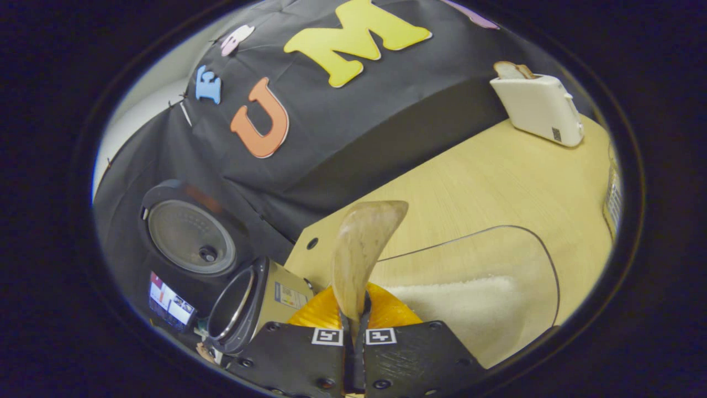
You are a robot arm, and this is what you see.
How far away from the viewer does the spot at pixel (367, 129) sit, in cm? No need to be exact. Write numbers in words. Answer: forty-eight centimetres
What's the spatial distance between the spot at pixel (367, 129) and the spot at pixel (246, 146), in cm? No need to be exact. Write numbers in words. Answer: fifty-two centimetres
How much distance separates the camera from the spot at pixel (228, 139), in cm? No need to be exact. Write numbers in words. Answer: sixty-two centimetres
Find the depth of the spot at pixel (246, 146). Report lengths in cm. No need to be exact. Write numbers in words. Answer: sixty-three centimetres
Does the spot at pixel (327, 110) or the spot at pixel (480, 106) sit farther from the camera? Answer: the spot at pixel (327, 110)
